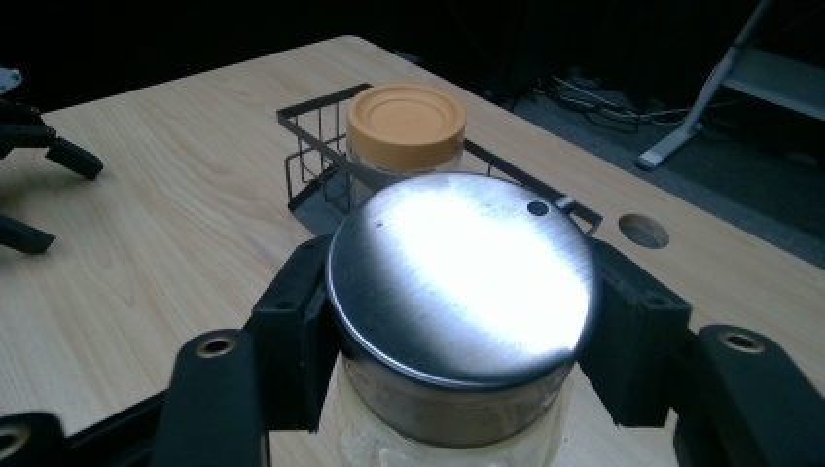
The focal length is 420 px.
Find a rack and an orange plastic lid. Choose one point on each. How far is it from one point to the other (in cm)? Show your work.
Rack: pixel (310, 197), depth ≈ 39.5 cm
Orange plastic lid: pixel (405, 117), depth ≈ 28.4 cm
Difference across the image ≈ 10.1 cm
Depth difference = 39.5 − 28.4 = 11.1 cm
Total distance = √(difference across the image² + depth difference²) = √(10.1² + 11.1²) = 15.0 cm
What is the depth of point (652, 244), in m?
0.412
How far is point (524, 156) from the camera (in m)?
0.496
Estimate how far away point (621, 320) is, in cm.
7.1
